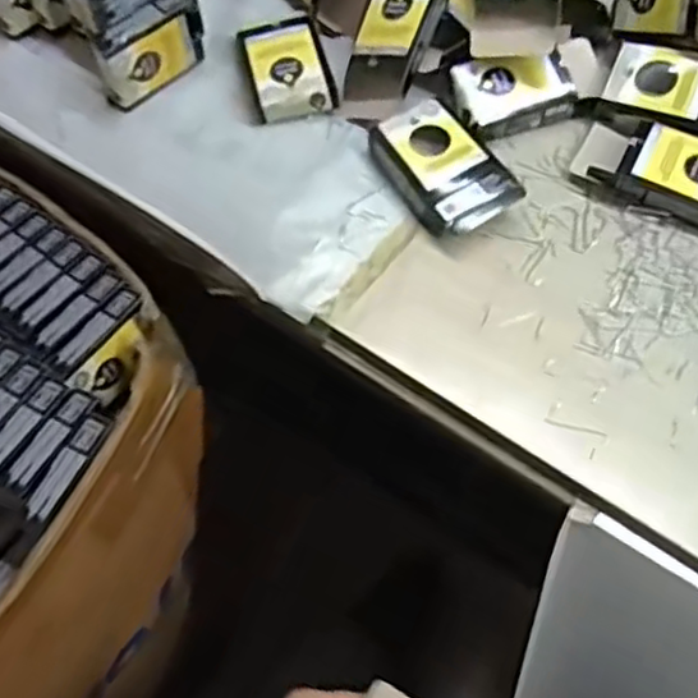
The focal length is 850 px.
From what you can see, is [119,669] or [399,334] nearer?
[399,334]

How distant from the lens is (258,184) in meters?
0.551

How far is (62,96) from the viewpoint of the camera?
595 millimetres

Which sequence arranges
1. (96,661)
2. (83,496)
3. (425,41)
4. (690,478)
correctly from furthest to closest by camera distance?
(96,661) → (425,41) → (83,496) → (690,478)

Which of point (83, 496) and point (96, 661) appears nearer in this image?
point (83, 496)

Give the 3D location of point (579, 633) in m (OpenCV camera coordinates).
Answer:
(0.121, 0.148, 0.451)

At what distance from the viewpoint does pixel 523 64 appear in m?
0.544

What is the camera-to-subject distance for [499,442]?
18.32 inches

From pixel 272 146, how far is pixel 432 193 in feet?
0.399

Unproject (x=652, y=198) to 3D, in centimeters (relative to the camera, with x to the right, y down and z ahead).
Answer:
(18.6, -9.2, 50.9)

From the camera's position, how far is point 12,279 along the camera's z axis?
56.1cm

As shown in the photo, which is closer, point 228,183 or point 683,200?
point 683,200

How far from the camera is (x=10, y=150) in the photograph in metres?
0.595

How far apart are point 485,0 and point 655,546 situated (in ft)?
1.147

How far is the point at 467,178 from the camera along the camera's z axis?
1.694 feet

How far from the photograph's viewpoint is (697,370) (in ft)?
1.518

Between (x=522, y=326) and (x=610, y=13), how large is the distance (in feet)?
0.821

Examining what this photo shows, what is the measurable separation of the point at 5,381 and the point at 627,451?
0.362m

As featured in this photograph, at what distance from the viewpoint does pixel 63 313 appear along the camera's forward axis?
541mm

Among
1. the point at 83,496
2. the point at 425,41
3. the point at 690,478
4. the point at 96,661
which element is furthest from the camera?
the point at 96,661

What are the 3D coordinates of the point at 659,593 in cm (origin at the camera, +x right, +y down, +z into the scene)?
(15.6, 12.2, 43.0)

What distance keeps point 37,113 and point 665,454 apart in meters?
0.463

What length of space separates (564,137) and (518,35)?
2.90 inches
